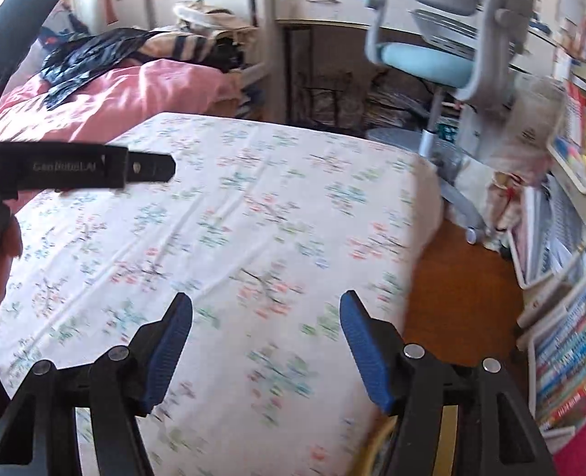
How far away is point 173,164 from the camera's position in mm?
160

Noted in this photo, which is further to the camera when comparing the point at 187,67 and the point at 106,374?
the point at 187,67

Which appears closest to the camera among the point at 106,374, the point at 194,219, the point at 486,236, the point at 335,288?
the point at 106,374

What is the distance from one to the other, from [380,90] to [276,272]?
1.35m

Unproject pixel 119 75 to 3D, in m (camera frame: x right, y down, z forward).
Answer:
(-0.442, -0.425, 0.537)

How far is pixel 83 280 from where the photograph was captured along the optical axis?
0.661ft

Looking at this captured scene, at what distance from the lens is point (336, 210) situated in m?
0.27

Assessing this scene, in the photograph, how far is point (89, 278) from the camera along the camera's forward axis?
0.20 m

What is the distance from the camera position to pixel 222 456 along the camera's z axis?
11.7cm

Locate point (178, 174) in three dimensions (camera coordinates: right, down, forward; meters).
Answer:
(-0.142, -0.078, 0.322)

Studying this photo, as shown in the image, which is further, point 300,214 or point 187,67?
point 187,67

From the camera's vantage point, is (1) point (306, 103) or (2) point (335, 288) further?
(1) point (306, 103)

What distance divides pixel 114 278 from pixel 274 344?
15.0 centimetres

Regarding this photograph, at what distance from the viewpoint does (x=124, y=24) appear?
94.0 centimetres

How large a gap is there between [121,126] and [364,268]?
0.50 m

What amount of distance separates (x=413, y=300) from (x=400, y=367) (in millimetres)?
668

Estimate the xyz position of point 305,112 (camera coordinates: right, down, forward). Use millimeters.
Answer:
(71, -634, 1323)

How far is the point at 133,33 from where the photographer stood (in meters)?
0.67

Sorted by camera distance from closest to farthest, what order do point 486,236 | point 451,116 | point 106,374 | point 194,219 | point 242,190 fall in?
point 106,374, point 194,219, point 242,190, point 486,236, point 451,116

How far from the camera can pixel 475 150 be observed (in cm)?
82.2

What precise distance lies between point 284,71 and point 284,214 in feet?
3.76

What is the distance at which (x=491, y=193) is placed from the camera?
68.8 cm

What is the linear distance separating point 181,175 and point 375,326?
300 millimetres
